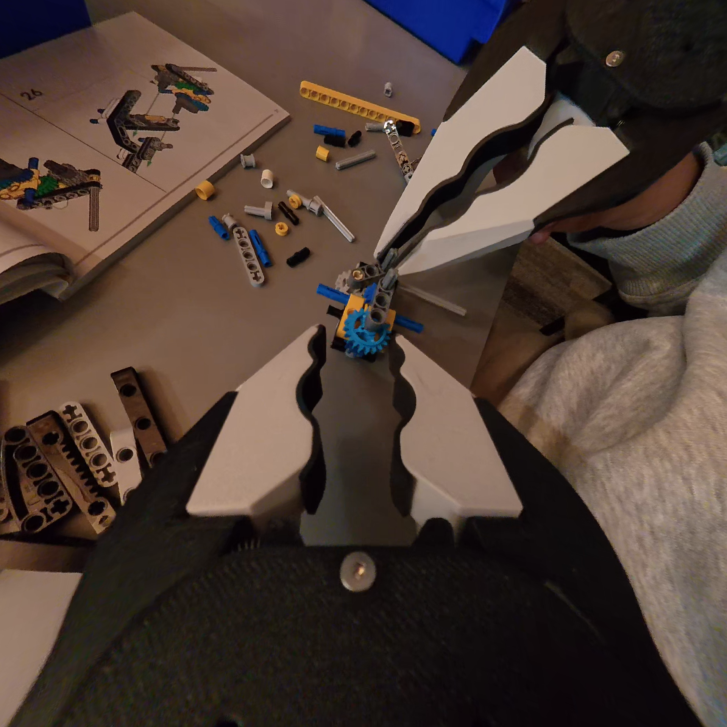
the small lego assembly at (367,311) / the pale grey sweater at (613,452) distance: 11 cm
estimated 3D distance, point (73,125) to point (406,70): 29 cm
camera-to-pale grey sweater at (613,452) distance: 11 cm
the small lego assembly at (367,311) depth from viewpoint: 13 cm
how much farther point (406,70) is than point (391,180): 6 cm
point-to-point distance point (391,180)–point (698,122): 17 cm
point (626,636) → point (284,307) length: 17 cm
